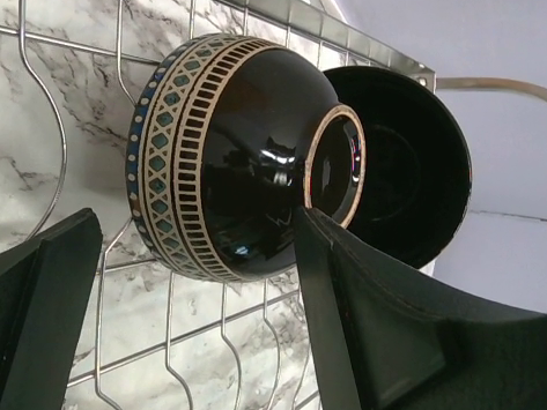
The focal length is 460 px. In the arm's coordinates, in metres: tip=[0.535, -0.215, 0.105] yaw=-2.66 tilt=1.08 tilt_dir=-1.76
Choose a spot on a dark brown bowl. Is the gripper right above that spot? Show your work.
Dark brown bowl: pixel (236, 161)
Going straight down, the gripper lands at: (155, 203)
Gap right in the picture ~ 0.017 m
Gap up in the picture ~ 0.016 m
Picture right, in the arm's axes = (cos(yaw), sin(yaw)) = (cos(-2.66), sin(-2.66)) = (-0.886, -0.463)
Picture up, in the arm's axes = (-sin(yaw), cos(yaw)) = (0.463, -0.886)
Move = gap right * picture right + gap up * picture up = 0.017 * (-0.886, -0.463) + 0.016 * (0.463, -0.886) = (-0.008, -0.022) m
New position = tip + move = (0.535, -0.215) + (-0.008, -0.022) = (0.527, -0.237) m
Distance to move = sqrt((-0.008)**2 + (-0.022)**2) = 0.023 m
Lined up (within 0.02 m)? 0.023 >= 0.02, so no
